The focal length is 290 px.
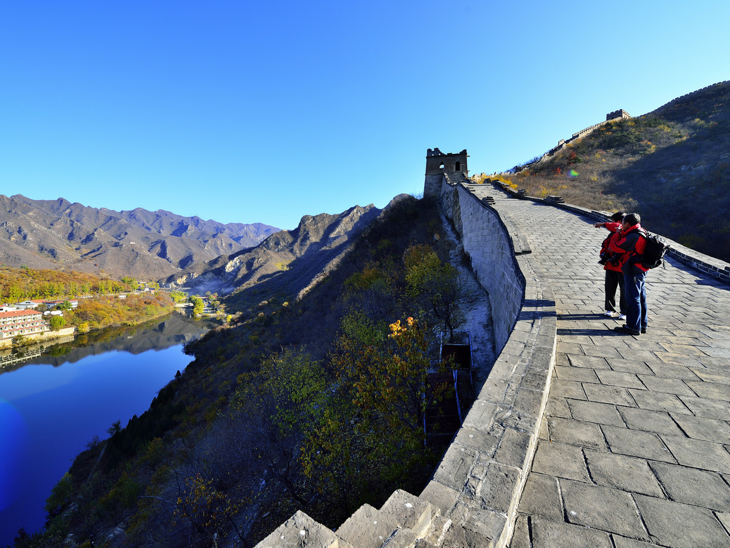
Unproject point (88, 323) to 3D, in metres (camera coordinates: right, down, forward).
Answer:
(-64.21, 11.45, 66.20)

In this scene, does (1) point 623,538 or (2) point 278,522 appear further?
(2) point 278,522

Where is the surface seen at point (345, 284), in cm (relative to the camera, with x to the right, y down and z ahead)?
(-175, 97, 2607)

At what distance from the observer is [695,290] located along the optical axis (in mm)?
5581

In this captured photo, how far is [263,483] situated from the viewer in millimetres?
10965

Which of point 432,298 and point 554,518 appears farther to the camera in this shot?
point 432,298

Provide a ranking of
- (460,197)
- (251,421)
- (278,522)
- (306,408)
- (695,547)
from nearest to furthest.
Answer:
(695,547), (278,522), (306,408), (251,421), (460,197)

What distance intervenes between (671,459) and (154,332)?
84.9 metres

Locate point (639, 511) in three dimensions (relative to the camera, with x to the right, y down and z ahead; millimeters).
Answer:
(1614, 1397, 1760)

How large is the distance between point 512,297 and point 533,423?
464 cm

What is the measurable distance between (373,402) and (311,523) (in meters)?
5.22

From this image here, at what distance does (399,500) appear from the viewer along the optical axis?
5.32 ft

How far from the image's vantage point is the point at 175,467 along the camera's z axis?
16.1 metres

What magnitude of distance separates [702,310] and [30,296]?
112767mm

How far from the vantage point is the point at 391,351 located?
922 centimetres

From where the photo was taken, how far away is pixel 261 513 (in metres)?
9.45

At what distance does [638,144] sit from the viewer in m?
29.0

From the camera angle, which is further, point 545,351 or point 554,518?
point 545,351

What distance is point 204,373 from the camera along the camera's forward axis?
3372 centimetres

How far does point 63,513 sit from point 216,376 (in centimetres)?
1364

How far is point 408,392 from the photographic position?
258 inches

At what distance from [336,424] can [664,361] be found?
7098 millimetres

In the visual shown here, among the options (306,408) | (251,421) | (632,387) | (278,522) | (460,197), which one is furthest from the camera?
(460,197)
